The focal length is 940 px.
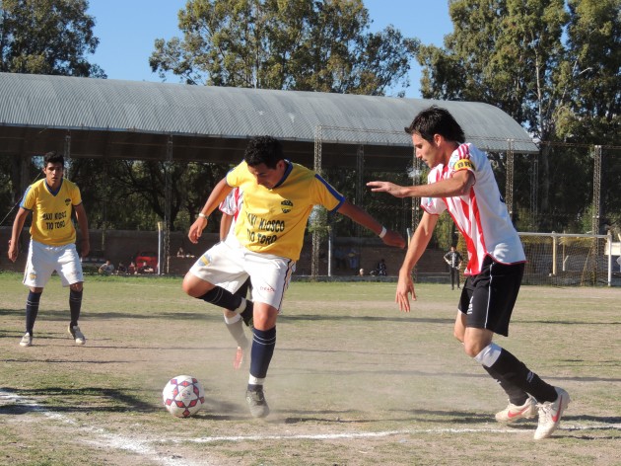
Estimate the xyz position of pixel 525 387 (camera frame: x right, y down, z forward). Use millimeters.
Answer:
(1377, 986, 5984)

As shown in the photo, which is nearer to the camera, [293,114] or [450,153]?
[450,153]

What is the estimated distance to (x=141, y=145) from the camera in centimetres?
4369

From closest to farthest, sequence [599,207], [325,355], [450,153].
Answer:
[450,153] < [325,355] < [599,207]

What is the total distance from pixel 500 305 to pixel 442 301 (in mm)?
17349

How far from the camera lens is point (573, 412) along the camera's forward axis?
22.3ft

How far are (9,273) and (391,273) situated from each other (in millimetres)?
18219

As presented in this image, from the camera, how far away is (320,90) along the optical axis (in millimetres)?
57156

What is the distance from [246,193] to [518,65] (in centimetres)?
4904

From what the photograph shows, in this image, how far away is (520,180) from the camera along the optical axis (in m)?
52.8

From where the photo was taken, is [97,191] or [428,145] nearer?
[428,145]

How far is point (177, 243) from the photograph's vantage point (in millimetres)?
44156

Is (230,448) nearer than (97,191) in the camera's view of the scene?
Yes

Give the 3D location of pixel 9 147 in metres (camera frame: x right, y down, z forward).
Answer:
(-13.95, -3.95, 43.34)

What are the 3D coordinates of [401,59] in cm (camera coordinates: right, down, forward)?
(605, -1147, 6206)

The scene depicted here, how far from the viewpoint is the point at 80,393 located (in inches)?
284

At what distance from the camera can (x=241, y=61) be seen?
57000mm

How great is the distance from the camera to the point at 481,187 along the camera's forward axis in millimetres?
5895

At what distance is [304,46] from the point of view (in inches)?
2249

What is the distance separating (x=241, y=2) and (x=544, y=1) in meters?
17.6

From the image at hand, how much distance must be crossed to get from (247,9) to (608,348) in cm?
4808

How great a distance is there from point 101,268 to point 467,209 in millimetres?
31997

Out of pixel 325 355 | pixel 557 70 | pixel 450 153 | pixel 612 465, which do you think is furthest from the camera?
pixel 557 70
